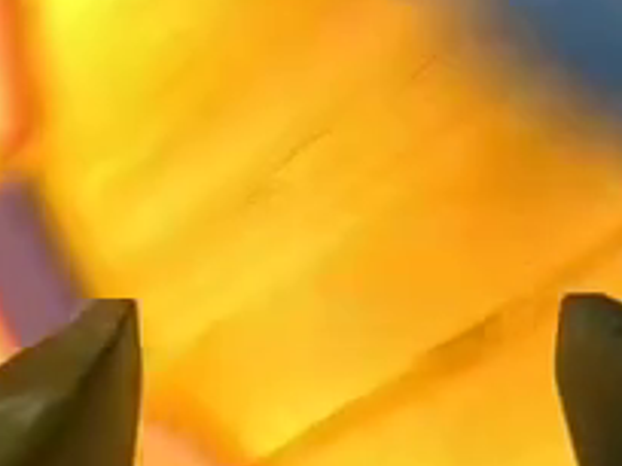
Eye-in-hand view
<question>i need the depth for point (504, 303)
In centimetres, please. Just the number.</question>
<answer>30.4</answer>
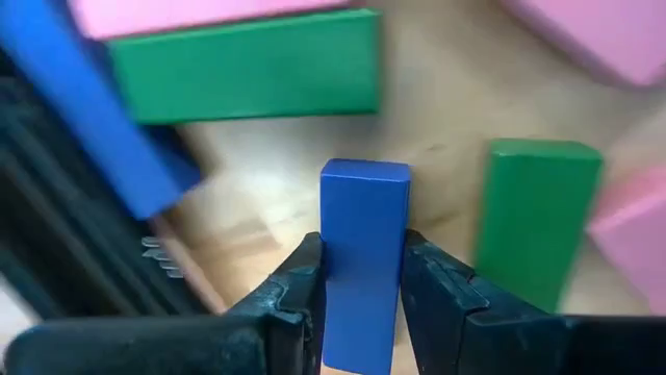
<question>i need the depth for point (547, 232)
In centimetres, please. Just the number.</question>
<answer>8.4</answer>
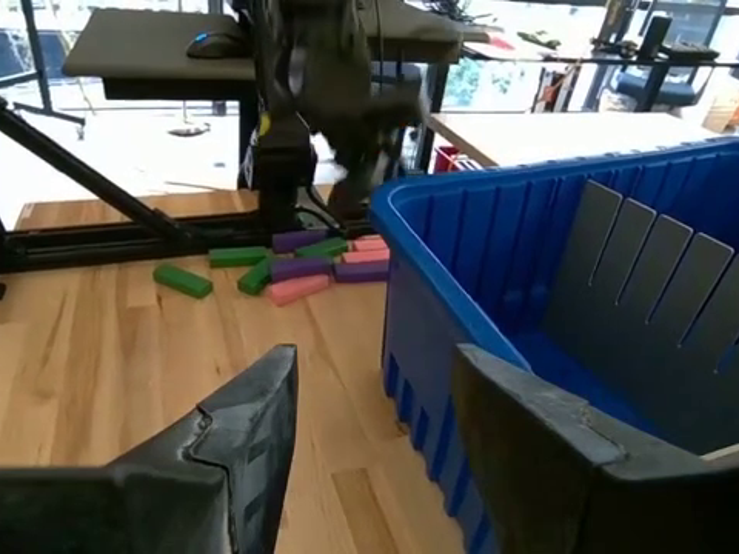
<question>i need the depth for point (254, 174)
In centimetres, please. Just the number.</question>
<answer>61.9</answer>
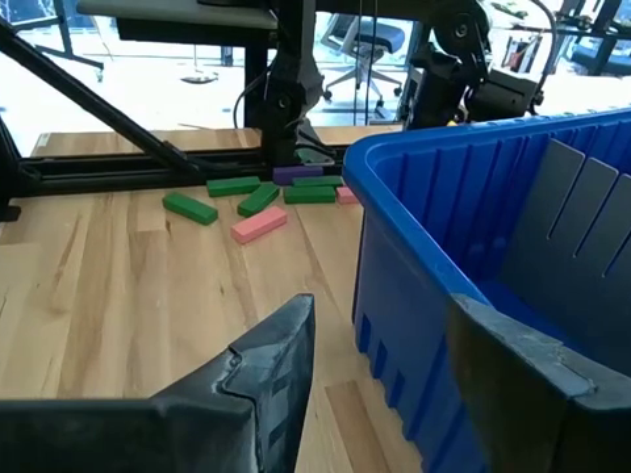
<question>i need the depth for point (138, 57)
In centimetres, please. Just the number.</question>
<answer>310.9</answer>
